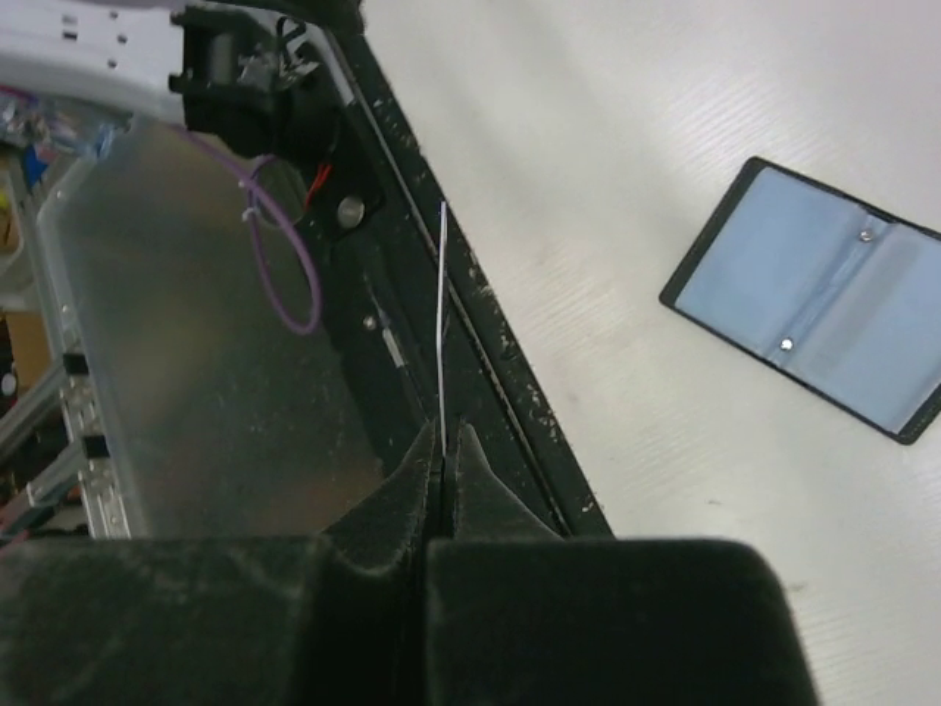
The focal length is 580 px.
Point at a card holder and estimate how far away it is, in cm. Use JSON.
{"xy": [802, 272], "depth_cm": 32.9}
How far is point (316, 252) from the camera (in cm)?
53.4
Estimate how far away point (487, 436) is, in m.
0.43
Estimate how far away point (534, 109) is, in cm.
42.8
